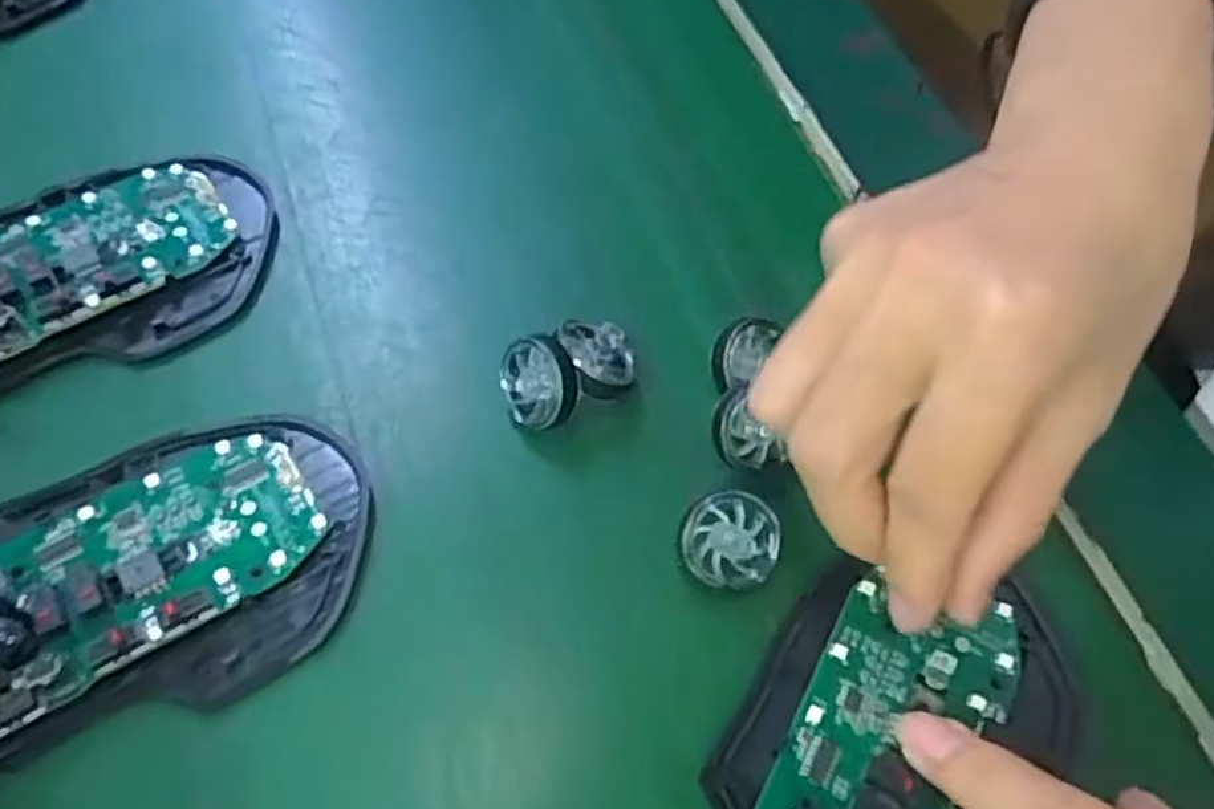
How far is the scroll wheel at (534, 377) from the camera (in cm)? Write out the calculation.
Edge pixels: (541, 333), (540, 433)
Actual size: about 2.8 cm
Size in pixels = sqrt((541 - 540)^2 + (433 - 333)^2) = 100 px
Focal length: about 920 px
Depth = focal length * actual size / size in pixels = 920 * 2.8 / 100 = 25.8 cm
